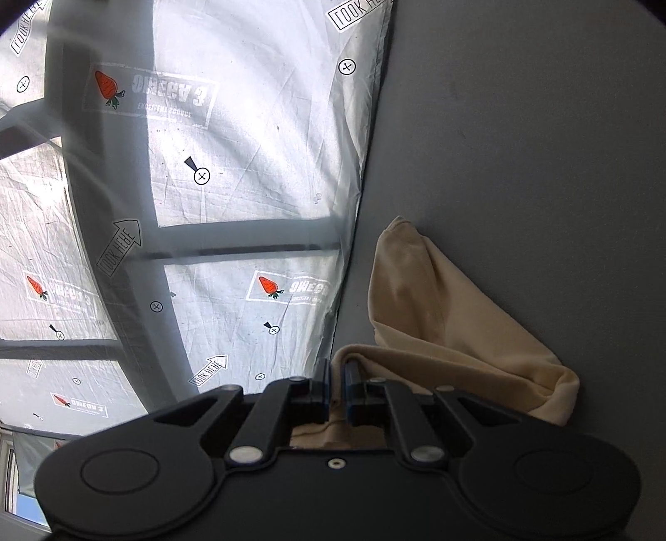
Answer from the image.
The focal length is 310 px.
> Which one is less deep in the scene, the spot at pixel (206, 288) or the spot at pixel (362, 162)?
the spot at pixel (362, 162)
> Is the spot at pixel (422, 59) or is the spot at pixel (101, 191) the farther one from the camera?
the spot at pixel (101, 191)
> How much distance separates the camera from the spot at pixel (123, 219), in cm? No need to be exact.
42 cm
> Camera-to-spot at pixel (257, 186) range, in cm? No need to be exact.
47 cm
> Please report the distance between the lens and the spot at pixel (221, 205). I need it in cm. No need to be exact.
47 cm
